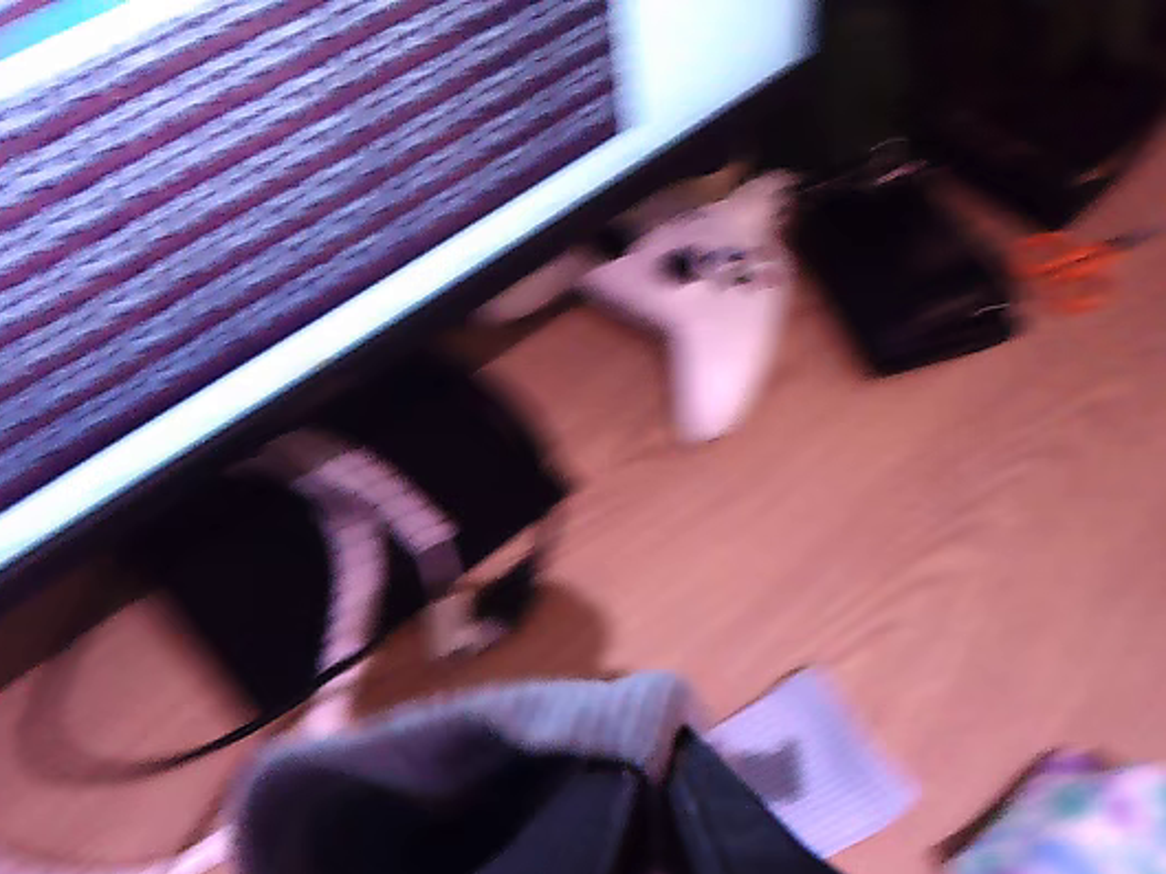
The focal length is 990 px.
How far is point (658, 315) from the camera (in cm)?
47.4
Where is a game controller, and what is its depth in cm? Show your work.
Location: (709, 276)
Opposite edges: (676, 218), (771, 361)
Size in the image = √((771 - 676)² + (361 - 218)²) = 172 px
Physical size ≈ 8.7 cm
Depth = focal length × physical size / size in the image = 990 × 8.7 / 172 = 50.1 cm
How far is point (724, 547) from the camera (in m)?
0.463
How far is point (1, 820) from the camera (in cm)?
40.3
